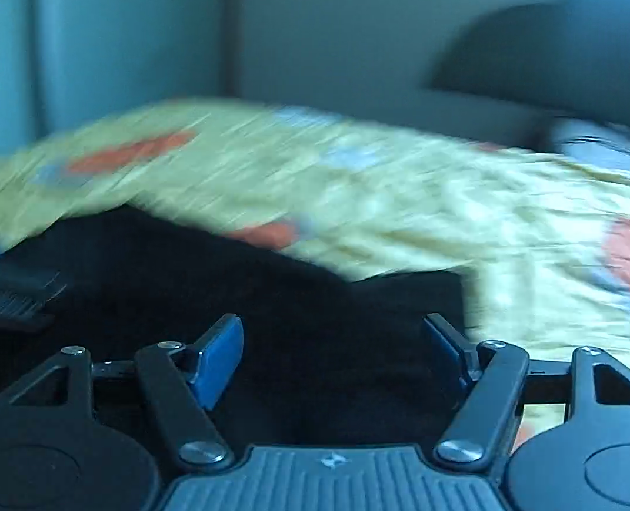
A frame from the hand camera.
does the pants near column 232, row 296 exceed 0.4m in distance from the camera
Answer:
no
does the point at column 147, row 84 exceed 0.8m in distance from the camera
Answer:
yes
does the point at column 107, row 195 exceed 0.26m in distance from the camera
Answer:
yes
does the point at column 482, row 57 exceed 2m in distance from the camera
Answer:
no
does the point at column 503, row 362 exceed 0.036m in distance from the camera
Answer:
yes
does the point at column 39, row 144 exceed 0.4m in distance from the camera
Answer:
yes
